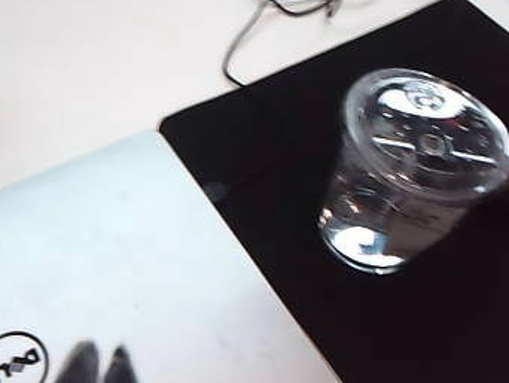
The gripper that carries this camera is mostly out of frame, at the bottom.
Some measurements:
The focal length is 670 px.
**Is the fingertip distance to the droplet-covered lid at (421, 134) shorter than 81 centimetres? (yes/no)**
yes

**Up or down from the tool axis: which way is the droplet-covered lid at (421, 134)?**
down

